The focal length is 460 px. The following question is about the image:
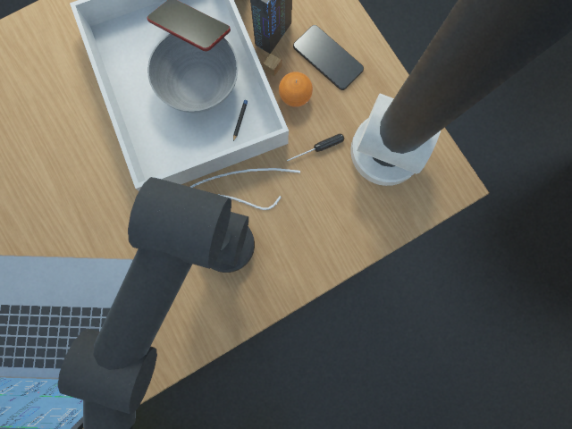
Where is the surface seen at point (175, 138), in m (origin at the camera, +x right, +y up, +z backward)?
(-0.223, 0.154, -0.930)

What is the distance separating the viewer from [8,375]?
0.840 metres

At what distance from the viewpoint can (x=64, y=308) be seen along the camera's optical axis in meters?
0.861

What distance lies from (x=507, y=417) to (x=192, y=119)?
1.363 meters

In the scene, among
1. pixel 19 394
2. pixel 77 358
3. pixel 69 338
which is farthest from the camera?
pixel 69 338

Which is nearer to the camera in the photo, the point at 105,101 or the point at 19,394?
the point at 19,394

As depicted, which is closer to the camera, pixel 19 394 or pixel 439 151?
pixel 19 394

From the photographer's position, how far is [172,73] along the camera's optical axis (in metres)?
0.941

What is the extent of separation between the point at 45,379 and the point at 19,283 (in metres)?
0.184

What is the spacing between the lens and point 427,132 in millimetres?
625

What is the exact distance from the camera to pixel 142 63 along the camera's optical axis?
0.957 meters

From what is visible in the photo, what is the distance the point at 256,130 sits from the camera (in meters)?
0.934

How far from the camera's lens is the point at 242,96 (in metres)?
0.947

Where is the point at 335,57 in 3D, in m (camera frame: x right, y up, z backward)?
(0.103, 0.326, -0.957)

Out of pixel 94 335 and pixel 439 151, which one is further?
pixel 439 151

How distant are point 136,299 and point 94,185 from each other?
1.584ft

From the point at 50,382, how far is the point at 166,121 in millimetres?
530

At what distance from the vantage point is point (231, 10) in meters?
0.923

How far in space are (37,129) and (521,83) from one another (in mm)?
1595

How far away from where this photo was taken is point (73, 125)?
936mm

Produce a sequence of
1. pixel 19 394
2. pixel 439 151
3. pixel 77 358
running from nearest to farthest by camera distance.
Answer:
pixel 77 358 → pixel 19 394 → pixel 439 151

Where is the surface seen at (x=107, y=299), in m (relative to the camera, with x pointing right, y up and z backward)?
(-0.335, -0.160, -0.865)

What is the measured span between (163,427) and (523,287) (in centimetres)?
128.1
